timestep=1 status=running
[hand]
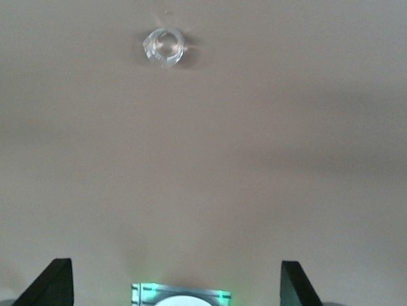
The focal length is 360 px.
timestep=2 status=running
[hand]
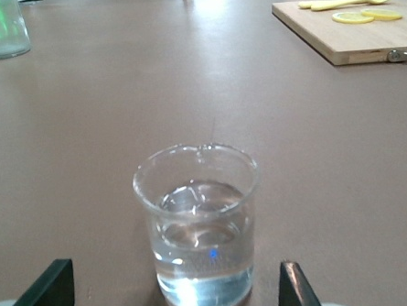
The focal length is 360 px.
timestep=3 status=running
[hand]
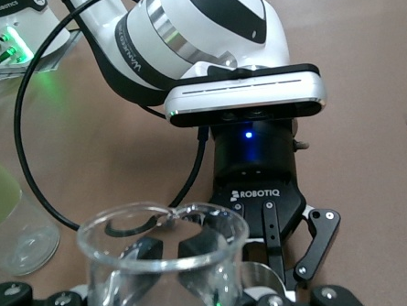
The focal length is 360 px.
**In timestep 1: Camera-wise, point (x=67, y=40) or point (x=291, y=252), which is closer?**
Point (x=67, y=40)

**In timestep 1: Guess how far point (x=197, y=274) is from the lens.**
About 69.4 centimetres

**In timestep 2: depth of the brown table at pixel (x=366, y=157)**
About 24.3 centimetres

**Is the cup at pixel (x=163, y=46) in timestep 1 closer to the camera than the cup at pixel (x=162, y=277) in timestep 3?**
No

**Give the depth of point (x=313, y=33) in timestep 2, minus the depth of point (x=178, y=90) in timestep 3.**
19.3 centimetres

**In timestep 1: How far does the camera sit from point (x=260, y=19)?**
About 49.2 centimetres

